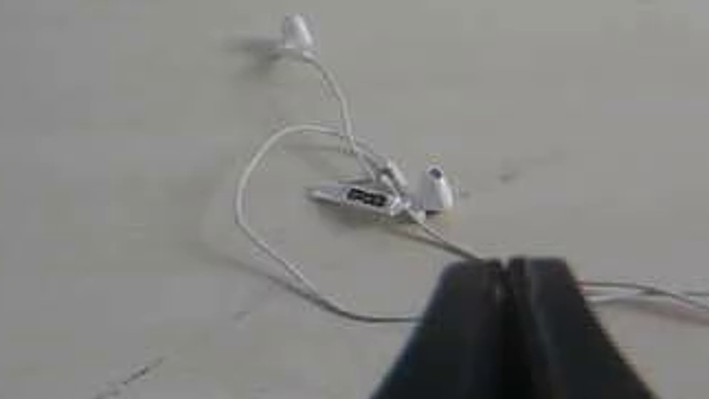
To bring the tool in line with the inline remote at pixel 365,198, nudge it left.
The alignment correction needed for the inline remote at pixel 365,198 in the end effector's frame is 4.7 centimeters left and 11.5 centimeters down.
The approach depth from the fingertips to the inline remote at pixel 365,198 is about 24.6 centimeters.
